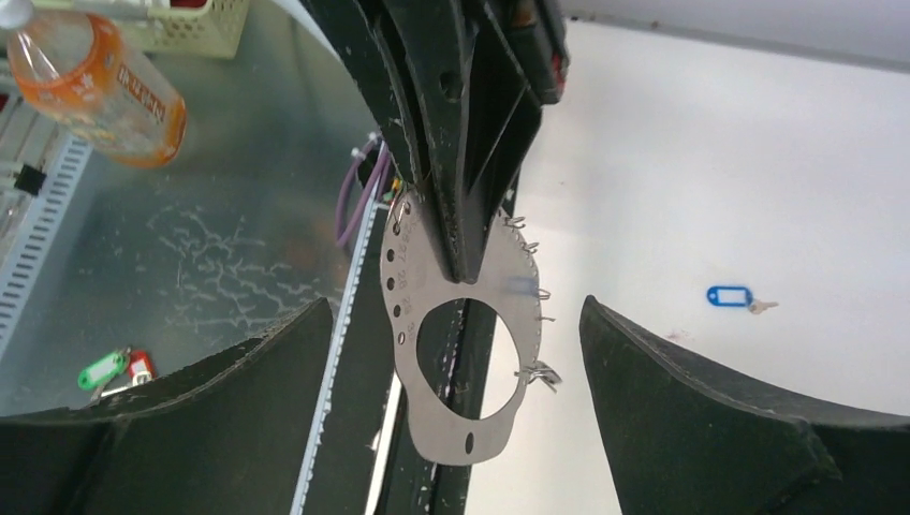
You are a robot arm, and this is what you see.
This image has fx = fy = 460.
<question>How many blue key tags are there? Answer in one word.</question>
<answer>One</answer>
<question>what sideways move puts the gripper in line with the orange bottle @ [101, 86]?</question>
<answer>left: 13 inches</answer>
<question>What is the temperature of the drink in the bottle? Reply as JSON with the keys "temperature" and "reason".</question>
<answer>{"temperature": null, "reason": "The photo can't show how warm or cold the drink is."}</answer>
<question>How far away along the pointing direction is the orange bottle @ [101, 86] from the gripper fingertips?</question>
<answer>roughly 12 inches</answer>
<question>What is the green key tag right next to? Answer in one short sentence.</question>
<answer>The green key tag is next to a red tag.</answer>
